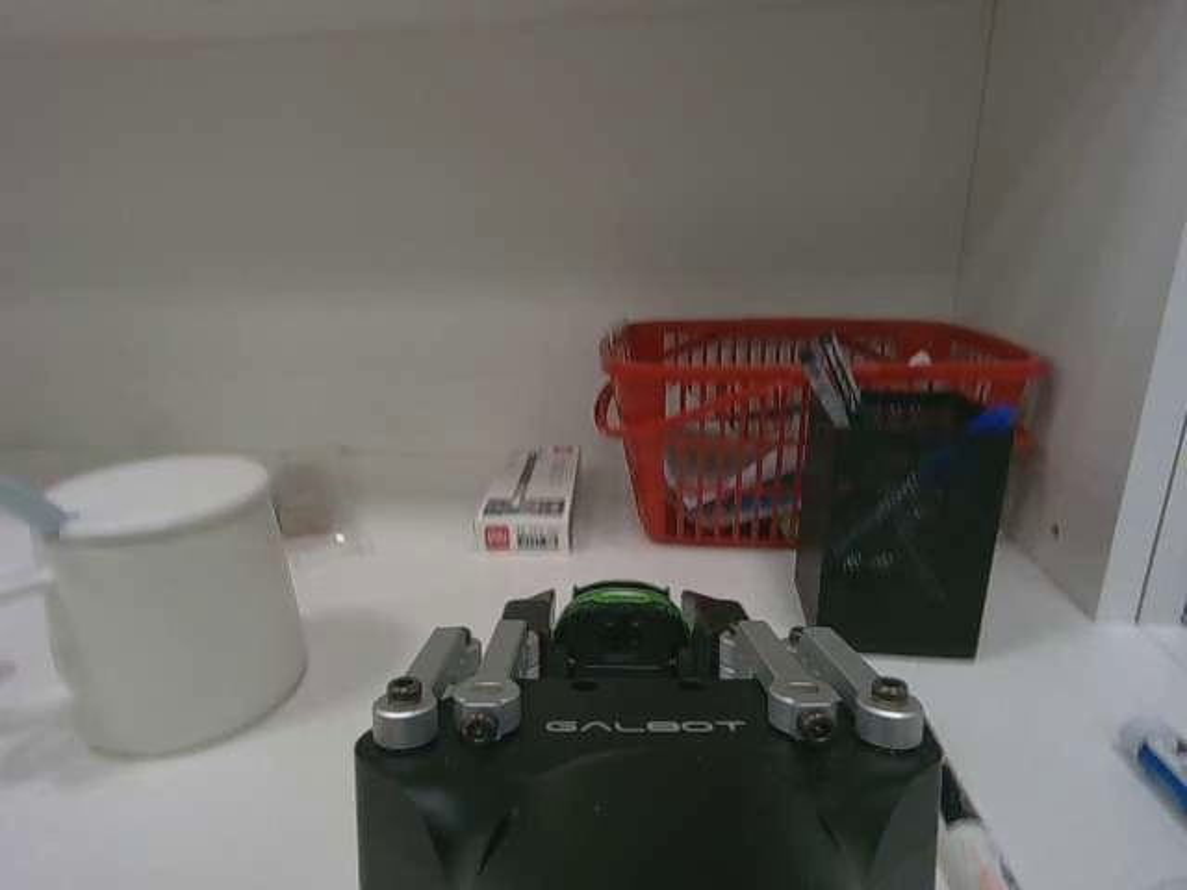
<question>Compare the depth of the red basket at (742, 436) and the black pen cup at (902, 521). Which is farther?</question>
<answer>red basket</answer>
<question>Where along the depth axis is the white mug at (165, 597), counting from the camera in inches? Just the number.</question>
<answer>10</answer>
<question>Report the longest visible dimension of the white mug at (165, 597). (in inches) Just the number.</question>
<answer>5</answer>
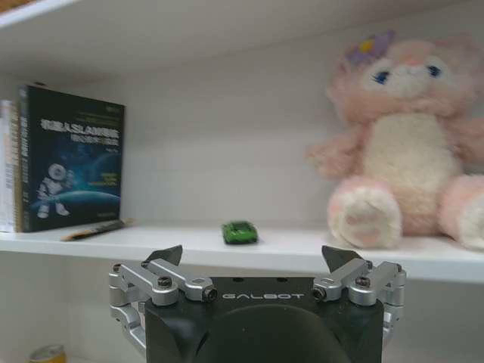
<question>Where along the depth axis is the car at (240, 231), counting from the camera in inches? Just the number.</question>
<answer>13</answer>
